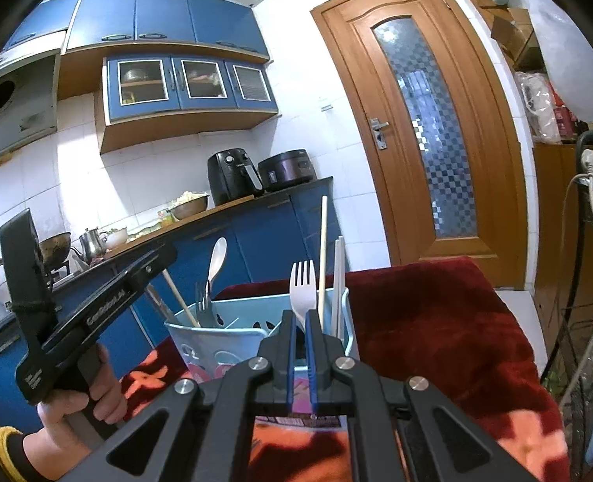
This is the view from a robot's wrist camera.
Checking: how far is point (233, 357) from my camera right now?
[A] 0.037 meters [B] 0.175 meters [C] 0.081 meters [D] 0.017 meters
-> [B]
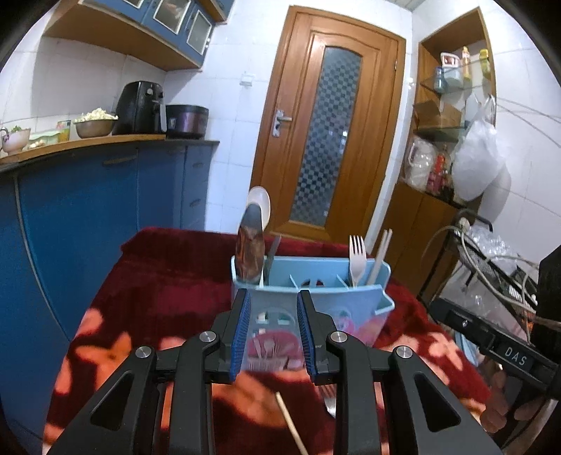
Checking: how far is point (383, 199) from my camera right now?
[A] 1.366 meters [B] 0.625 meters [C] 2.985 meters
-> [A]
